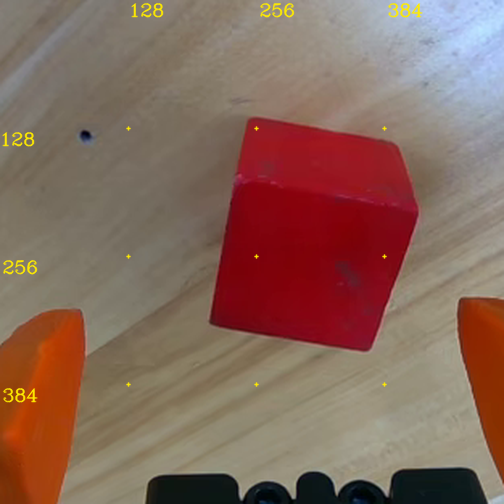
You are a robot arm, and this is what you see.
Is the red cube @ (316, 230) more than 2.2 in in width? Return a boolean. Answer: false
